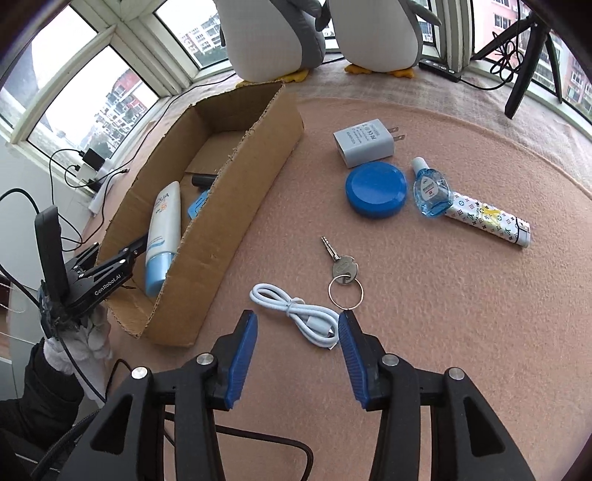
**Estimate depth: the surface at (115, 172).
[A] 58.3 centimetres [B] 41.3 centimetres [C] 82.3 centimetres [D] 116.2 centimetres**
B

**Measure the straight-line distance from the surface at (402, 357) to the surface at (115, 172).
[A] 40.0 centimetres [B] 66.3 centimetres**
B

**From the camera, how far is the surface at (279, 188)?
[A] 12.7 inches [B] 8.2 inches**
B

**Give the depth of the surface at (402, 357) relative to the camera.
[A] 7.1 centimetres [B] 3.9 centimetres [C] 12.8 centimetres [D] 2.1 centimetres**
C

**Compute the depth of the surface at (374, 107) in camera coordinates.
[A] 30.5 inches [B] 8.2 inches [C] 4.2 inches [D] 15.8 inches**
B

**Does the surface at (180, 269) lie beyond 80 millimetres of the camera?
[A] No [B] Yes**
B

